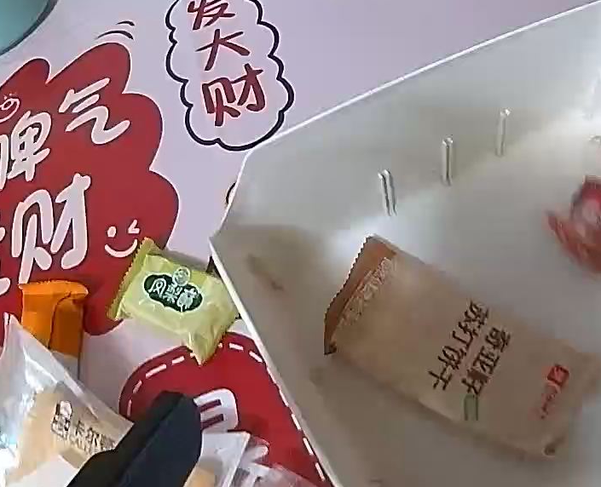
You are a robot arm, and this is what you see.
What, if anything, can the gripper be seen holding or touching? The dark gripper finger overlaps a clear-wrapped packet at the lower left, but it is unclear whether it is touching it.
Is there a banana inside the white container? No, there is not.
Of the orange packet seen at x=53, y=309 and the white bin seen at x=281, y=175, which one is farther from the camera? orange packet
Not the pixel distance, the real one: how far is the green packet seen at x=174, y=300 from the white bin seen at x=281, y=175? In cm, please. 9.1
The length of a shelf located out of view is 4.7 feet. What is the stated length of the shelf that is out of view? 4.7 feet
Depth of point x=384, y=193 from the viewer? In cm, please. 26.0
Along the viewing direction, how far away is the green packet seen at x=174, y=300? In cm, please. 26.3
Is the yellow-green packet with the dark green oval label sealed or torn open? The packet appears to be sealed.
